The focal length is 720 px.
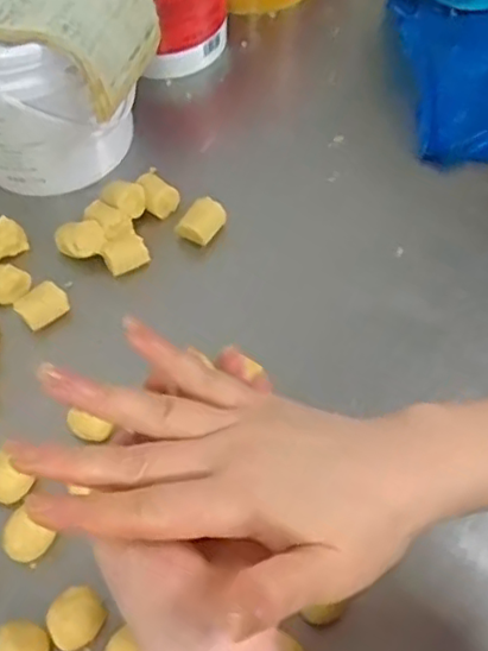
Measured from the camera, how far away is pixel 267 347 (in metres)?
0.724

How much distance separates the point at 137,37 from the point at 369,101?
0.966 ft

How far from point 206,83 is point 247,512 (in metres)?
0.776

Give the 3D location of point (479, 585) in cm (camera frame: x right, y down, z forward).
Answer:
(18.5, 20.4, 58.2)

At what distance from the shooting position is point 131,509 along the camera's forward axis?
0.964ft

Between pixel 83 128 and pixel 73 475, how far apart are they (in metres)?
0.509

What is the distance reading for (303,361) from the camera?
0.717m

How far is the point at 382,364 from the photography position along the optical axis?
0.711 metres

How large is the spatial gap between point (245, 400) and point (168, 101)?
64.2cm

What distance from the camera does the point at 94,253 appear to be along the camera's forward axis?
73.5 cm

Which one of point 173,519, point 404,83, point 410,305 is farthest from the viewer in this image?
point 404,83

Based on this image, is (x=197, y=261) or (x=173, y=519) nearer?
(x=173, y=519)

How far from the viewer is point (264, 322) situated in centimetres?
74.0

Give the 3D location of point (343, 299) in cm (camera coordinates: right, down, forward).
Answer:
(10.2, -2.6, 74.3)

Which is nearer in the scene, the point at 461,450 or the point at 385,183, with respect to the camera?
the point at 461,450

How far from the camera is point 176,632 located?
283mm

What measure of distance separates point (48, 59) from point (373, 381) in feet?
1.398

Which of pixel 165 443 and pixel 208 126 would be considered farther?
pixel 208 126

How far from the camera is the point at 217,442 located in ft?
1.027

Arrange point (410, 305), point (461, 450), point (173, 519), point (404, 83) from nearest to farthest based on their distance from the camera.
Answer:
1. point (173, 519)
2. point (461, 450)
3. point (410, 305)
4. point (404, 83)

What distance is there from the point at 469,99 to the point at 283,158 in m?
0.219

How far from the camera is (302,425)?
1.073ft

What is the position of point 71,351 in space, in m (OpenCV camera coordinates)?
(-0.173, 0.026, 0.717)
